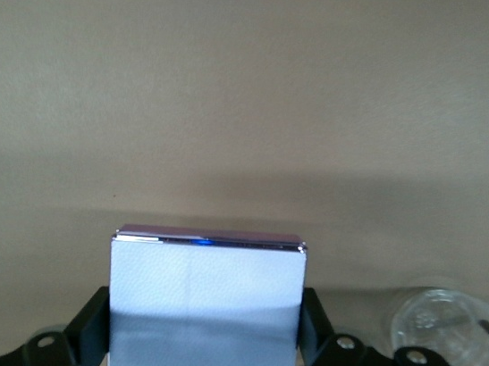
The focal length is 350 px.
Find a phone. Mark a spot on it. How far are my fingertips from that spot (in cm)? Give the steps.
Where the fingertips would meet: at (210, 300), depth: about 16.4 cm
Phone: at (206, 302), depth: about 13.0 cm
Ahead = object depth - fingertip depth = 13.0 - 16.4 = -3.4 cm
Right of the fingertips: about 0.1 cm
Down from the fingertips: about -1.2 cm
Straight-line distance = sqrt(ahead^2 + right^2 + down^2) = sqrt((-3.4)^2 + 0.1^2 + (-1.2)^2) = 3.6 cm
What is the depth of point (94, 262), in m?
0.21
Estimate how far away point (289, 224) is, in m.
0.21
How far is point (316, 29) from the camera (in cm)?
20.4
